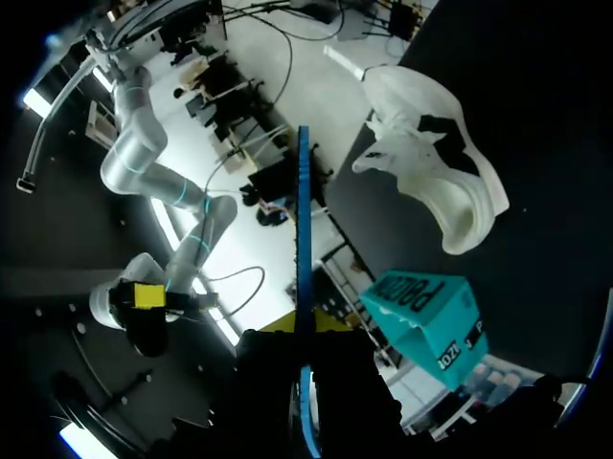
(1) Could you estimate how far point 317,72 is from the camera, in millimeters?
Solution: 1363
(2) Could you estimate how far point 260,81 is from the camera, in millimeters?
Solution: 2358
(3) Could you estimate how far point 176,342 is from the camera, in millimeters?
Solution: 2267
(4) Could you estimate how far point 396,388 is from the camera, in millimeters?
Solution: 2332
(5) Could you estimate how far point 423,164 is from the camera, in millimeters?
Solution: 184
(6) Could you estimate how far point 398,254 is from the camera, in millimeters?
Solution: 590
